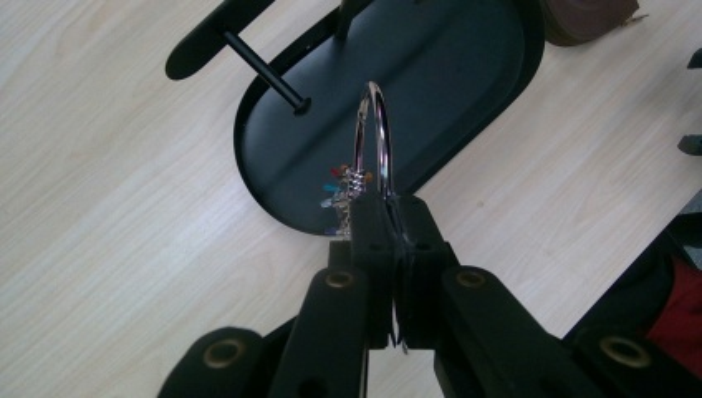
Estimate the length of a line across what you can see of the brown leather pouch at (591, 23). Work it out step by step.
Physical size: about 7.0 cm
Opposite edges: (545, 23), (621, 23)
Apparent size = 621 - 545 = 76 px
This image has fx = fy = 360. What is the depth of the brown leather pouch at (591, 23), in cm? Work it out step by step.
Depth = focal length * physical size / apparent size = 360 * 7.0 / 76 = 33.2 cm
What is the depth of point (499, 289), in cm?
6.9
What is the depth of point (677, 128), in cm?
35.7
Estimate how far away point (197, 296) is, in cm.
30.0
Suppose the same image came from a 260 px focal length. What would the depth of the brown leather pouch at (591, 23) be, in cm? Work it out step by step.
Depth = focal length * physical size / apparent size = 260 * 7.0 / 76 = 23.9 cm
